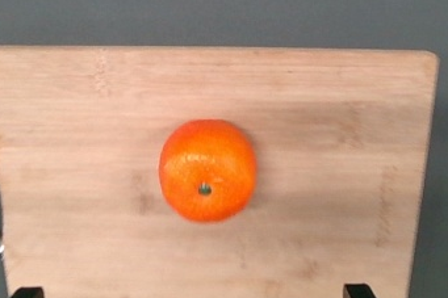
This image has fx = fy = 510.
Judged by actual dimensions rather than image size, the smaller of the cutting board at 80,120 and the orange at 208,160 is the orange.
The horizontal direction the cutting board at 80,120 must move in the image to reach the orange at 208,160 is right.
